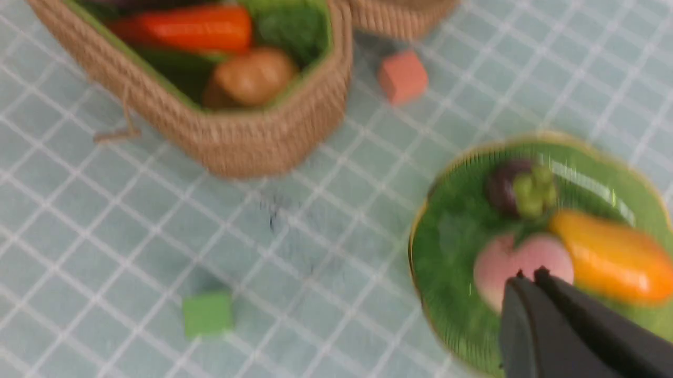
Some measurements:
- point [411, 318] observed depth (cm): 43.9
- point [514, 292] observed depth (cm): 10.1
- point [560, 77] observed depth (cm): 52.6
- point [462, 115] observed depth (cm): 50.5
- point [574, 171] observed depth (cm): 45.4
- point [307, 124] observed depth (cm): 37.8
